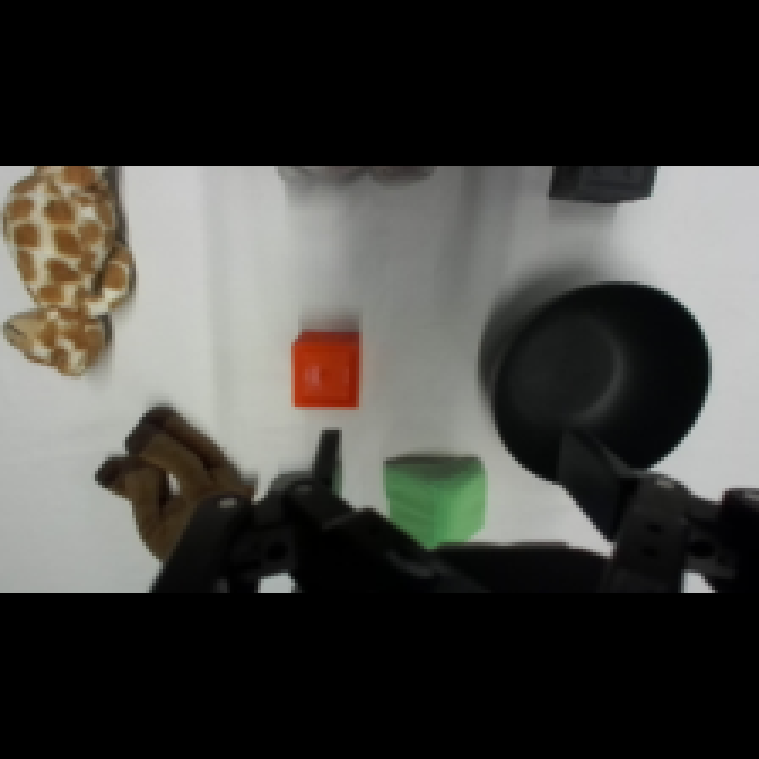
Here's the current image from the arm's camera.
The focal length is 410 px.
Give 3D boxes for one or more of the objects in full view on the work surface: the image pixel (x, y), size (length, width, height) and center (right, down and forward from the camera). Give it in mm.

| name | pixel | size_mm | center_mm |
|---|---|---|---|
| red block | [326, 364] | [59, 52, 51] | [-45, -13, 362] |

